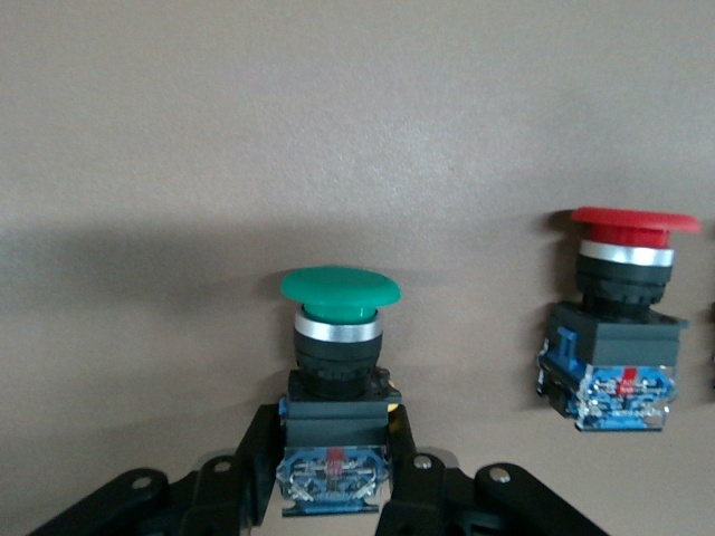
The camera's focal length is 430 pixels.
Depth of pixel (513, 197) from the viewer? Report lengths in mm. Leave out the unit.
159

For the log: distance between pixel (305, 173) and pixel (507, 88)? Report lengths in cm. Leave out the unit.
7.8

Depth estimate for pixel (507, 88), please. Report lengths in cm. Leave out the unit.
15.3

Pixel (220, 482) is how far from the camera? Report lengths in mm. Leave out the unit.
108

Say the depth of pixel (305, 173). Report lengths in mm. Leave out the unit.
148

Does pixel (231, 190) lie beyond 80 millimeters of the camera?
yep

